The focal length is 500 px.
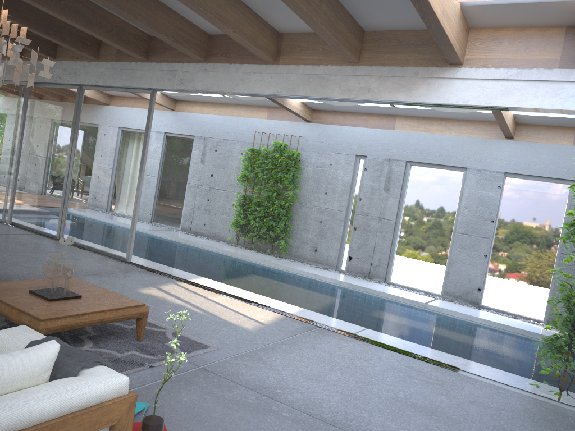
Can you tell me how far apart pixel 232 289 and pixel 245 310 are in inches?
42.5

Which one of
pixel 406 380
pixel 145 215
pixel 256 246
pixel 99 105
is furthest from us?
pixel 145 215

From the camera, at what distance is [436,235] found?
31.3 ft

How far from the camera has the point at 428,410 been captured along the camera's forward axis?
4020mm

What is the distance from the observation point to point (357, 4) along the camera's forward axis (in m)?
5.12

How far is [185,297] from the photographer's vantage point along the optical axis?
632cm

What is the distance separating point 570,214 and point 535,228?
4.37m

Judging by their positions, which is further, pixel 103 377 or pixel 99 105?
pixel 99 105

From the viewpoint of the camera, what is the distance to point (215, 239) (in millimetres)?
12271

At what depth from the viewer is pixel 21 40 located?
11.4 ft

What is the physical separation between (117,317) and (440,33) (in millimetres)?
3786

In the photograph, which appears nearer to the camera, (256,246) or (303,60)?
(303,60)

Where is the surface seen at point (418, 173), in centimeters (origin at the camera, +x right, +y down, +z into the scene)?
(257, -82, 977)

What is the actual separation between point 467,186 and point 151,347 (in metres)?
6.85

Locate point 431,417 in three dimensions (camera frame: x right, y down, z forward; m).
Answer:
(1.12, 1.58, 3.89)

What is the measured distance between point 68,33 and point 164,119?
5.66 m

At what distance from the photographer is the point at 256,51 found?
612 centimetres

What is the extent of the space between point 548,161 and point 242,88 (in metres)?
5.47

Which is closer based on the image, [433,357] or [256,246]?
[433,357]

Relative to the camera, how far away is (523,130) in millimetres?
8846

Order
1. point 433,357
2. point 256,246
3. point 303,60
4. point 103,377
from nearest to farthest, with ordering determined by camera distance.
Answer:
1. point 103,377
2. point 433,357
3. point 303,60
4. point 256,246

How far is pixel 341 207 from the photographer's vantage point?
1053 centimetres

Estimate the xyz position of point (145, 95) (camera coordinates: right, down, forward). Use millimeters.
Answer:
(-2238, -1885, 7830)
